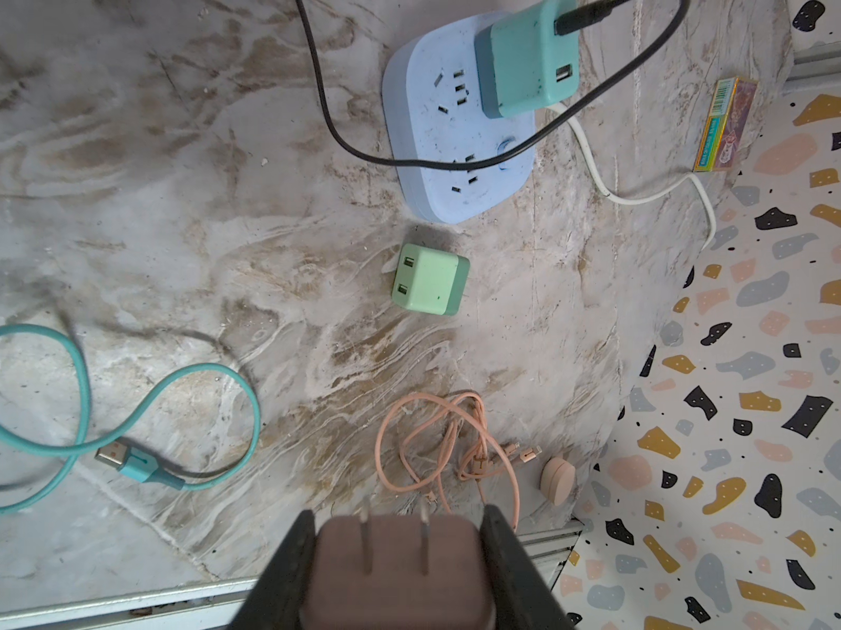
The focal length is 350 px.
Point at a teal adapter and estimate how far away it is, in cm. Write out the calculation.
Pixel: (529, 60)
Opposite edges: (478, 64), (578, 52)
Span in pixels = sqrt((578 - 478)^2 + (64 - 52)^2) = 101 px
Actual span ≈ 4.9 cm
Depth = focal length * actual span / span in pixels = 350 * 4.9 / 101 = 17.0 cm
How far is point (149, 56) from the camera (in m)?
0.152
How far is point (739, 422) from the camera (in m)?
0.501
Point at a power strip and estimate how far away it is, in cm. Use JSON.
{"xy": [441, 127], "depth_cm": 20.0}
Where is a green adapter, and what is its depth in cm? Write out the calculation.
Pixel: (430, 281)
Opposite edges: (396, 273), (464, 289)
Span in pixels = sqrt((464 - 396)^2 + (289 - 273)^2) = 70 px
Actual span ≈ 5.0 cm
Depth = focal length * actual span / span in pixels = 350 * 5.0 / 70 = 25.0 cm
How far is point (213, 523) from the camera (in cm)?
23.8
